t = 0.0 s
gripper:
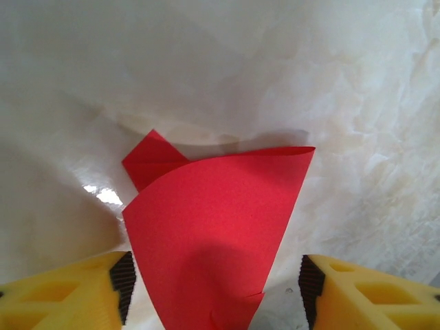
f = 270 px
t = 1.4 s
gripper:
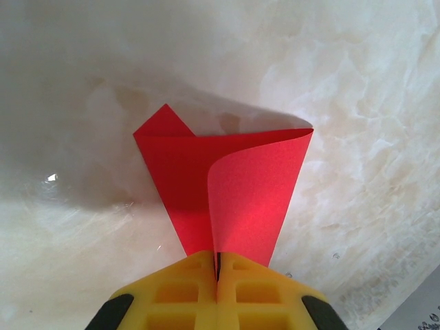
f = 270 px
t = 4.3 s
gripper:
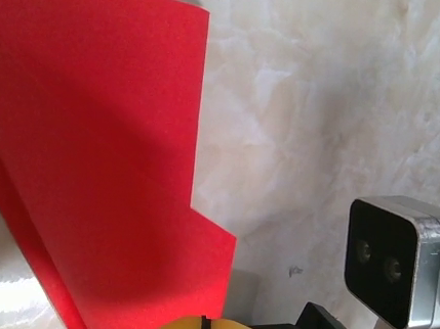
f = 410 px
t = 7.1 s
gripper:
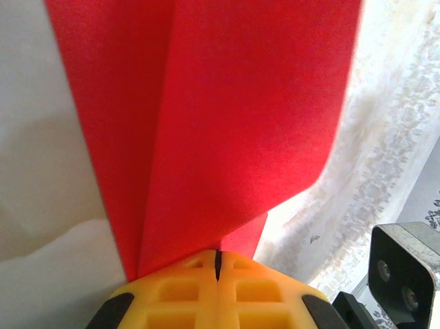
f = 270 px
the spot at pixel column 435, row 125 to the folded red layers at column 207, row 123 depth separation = 11.8 inches
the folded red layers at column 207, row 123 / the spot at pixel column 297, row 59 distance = 1.5 inches
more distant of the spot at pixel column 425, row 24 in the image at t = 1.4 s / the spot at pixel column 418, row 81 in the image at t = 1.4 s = the spot at pixel column 418, row 81 in the image at t = 1.4 s
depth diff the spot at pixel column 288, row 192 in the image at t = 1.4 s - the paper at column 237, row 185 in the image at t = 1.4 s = 0.9 inches
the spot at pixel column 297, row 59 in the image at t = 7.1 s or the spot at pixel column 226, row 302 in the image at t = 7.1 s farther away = the spot at pixel column 297, row 59 in the image at t = 7.1 s
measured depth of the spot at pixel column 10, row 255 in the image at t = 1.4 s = 3.4 inches
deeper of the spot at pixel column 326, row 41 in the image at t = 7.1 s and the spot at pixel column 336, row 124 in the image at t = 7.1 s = the spot at pixel column 336, row 124 in the image at t = 7.1 s
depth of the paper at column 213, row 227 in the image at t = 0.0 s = 4.4 inches
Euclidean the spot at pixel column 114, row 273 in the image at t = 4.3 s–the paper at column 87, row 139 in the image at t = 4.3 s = 1.5 inches
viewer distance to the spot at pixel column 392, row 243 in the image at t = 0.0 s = 10.4 inches
